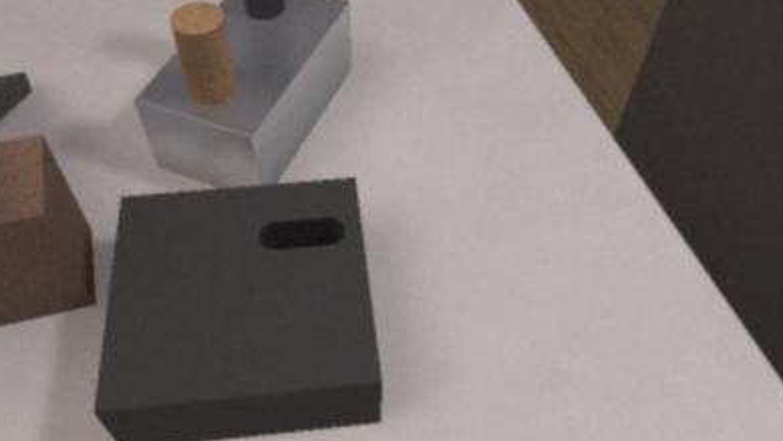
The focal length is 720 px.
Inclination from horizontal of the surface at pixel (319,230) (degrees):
90 degrees
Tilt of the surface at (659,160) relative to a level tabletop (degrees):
90 degrees
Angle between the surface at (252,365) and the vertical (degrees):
90 degrees
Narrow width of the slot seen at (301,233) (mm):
11 mm
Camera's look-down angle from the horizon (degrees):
53 degrees
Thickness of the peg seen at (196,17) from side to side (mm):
16 mm
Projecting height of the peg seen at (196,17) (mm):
30 mm
